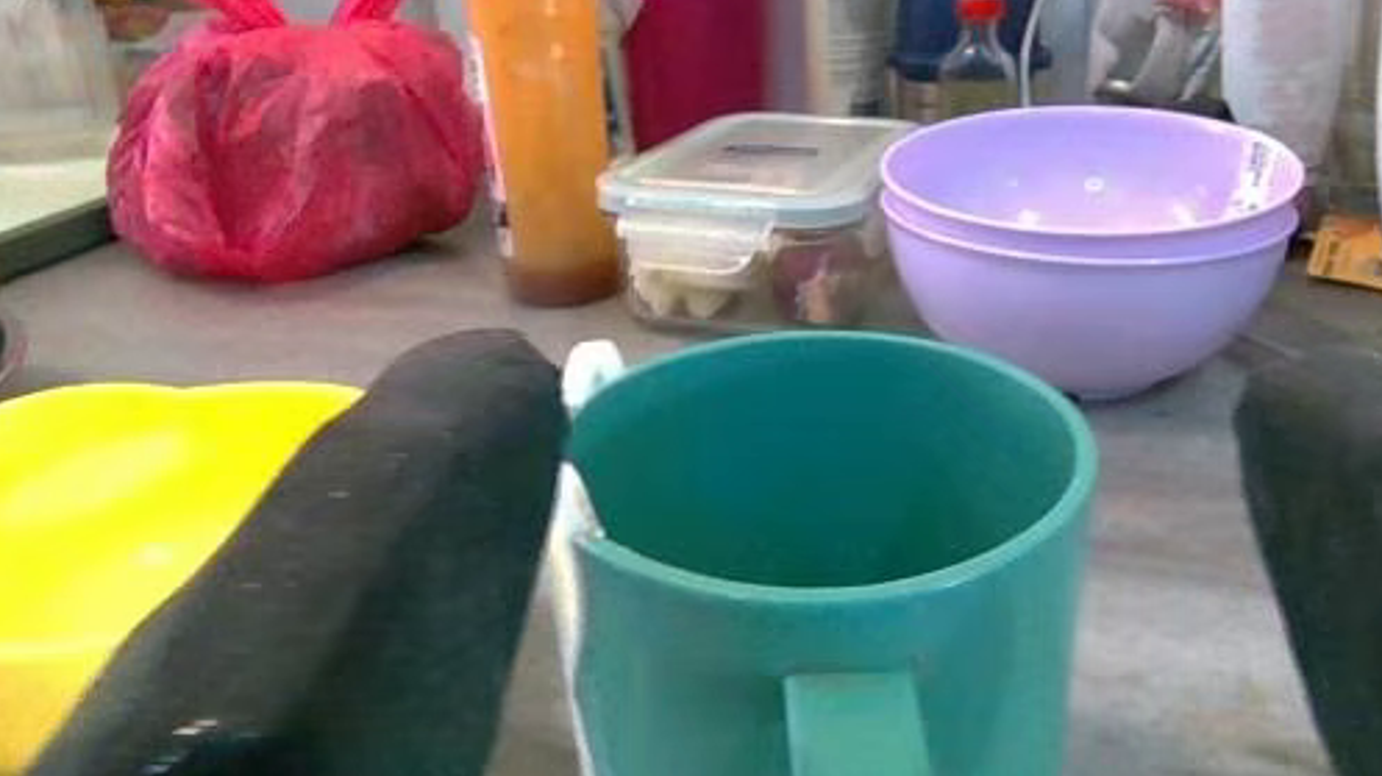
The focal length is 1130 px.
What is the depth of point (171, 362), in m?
0.423
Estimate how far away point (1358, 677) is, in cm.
7.7
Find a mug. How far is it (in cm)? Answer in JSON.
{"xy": [827, 616], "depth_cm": 13.5}
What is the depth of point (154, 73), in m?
0.539
